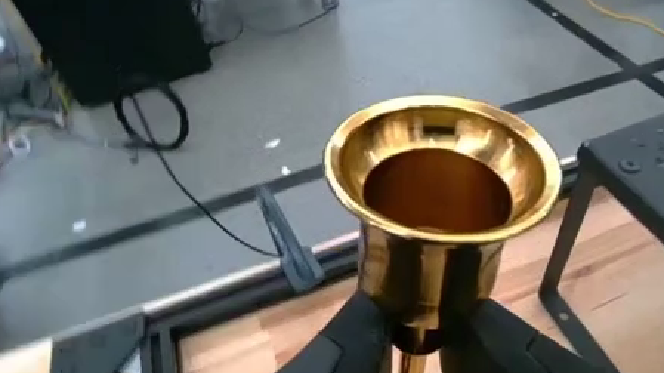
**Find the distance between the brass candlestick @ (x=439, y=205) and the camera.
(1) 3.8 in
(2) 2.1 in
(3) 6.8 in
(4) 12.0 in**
(1)

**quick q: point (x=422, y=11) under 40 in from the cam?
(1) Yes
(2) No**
(2)

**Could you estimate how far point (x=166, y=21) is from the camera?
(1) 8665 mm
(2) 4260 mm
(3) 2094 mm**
(3)

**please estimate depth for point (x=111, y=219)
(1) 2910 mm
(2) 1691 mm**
(2)

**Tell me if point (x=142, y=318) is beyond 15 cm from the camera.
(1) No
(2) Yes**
(2)

